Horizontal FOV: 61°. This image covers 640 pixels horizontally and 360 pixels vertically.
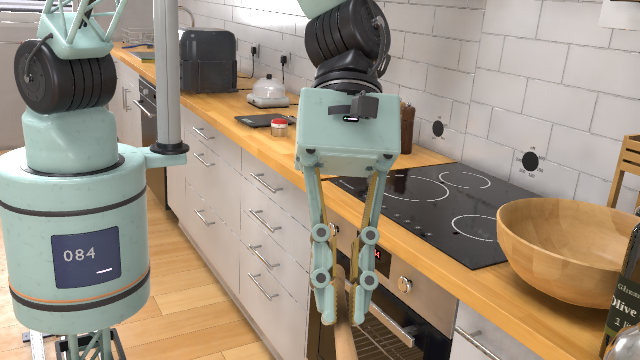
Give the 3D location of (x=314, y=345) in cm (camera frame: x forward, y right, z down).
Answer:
(170.8, -1.7, 52.3)

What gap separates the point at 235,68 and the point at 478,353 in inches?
80.85

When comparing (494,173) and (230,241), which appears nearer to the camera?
(494,173)

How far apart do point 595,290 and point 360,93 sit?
1.911ft

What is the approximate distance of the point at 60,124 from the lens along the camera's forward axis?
1.021m

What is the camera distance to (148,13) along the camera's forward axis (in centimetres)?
480.1

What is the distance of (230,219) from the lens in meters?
2.328

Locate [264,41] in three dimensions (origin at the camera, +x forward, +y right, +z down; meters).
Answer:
(3.123, -0.320, -0.799)

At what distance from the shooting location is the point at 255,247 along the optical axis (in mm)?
2037

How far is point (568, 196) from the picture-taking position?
149.9cm

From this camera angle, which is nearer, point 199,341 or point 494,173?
point 494,173

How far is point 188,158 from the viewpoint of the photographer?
2.793 metres

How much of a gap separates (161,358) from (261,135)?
3.251ft

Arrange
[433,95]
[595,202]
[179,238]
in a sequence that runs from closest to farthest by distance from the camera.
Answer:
[595,202] < [433,95] < [179,238]

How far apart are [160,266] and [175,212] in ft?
1.269

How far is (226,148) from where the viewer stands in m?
2.273

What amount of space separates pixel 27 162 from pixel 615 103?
1354 millimetres

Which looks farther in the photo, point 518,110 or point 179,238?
point 179,238

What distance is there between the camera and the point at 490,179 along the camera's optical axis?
168.0cm

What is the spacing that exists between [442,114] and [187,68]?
1.320 metres

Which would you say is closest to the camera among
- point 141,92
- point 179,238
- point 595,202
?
point 595,202

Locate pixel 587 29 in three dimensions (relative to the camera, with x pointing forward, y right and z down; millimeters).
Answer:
(1396, 690, -388)

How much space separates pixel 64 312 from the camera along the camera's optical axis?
110.0 centimetres
